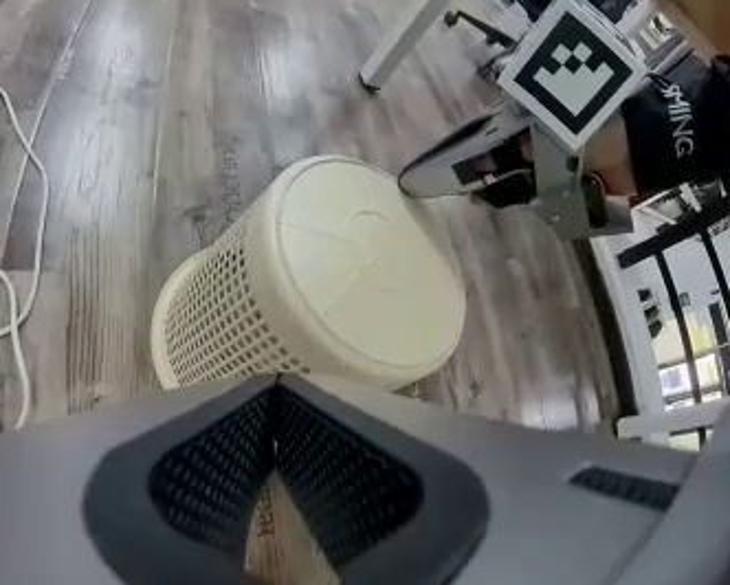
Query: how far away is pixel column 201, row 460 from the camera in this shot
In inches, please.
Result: 2.9
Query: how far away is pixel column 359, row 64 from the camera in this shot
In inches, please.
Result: 31.1
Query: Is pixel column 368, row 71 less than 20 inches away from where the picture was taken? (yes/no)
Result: no
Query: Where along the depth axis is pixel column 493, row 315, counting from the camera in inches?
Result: 30.3
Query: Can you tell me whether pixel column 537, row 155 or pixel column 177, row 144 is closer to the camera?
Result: pixel column 537, row 155
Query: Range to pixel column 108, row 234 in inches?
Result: 13.8
